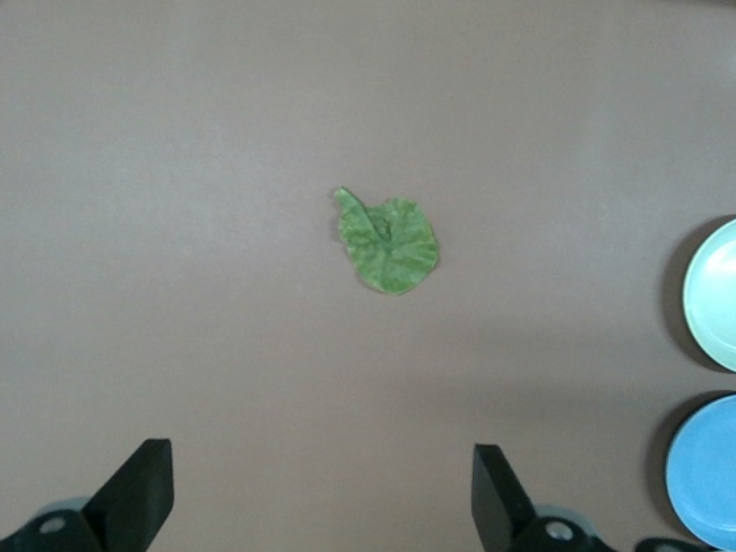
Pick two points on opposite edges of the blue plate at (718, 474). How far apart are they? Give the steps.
Real span ~ 18.0 cm
Opposite edges: (719, 399), (719, 547)
Apparent span = 547 - 399 = 148 px
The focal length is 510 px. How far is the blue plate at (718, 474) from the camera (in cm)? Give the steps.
Depth = focal length * real span / apparent span = 510 * 18.0 / 148 = 62.0 cm
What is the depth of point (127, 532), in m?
0.12
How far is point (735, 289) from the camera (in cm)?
61.2
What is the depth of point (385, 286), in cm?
62.8
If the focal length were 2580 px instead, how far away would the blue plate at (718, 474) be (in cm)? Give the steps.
Depth = focal length * real span / apparent span = 2580 * 18.0 / 148 = 313.8 cm
